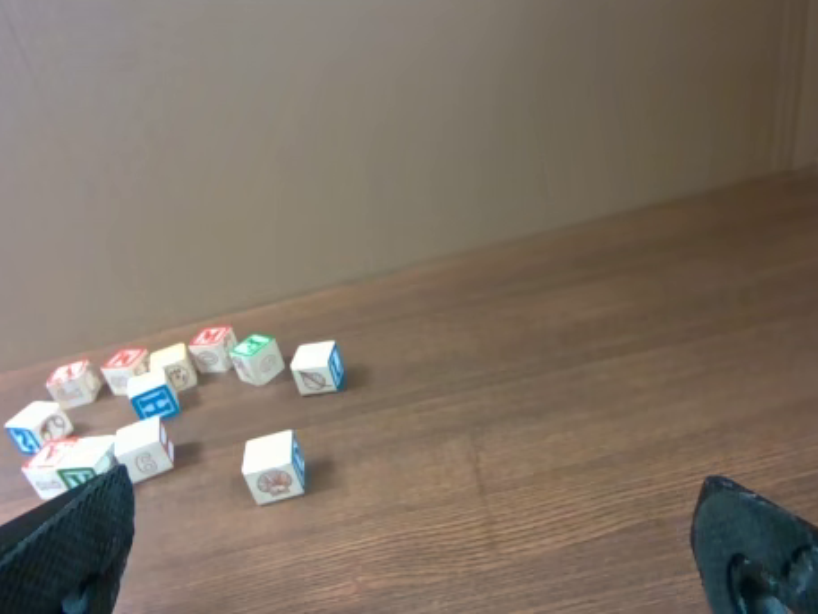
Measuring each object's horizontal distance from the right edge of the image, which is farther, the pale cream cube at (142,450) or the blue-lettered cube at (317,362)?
the pale cream cube
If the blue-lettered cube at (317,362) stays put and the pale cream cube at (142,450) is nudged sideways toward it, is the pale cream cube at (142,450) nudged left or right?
right
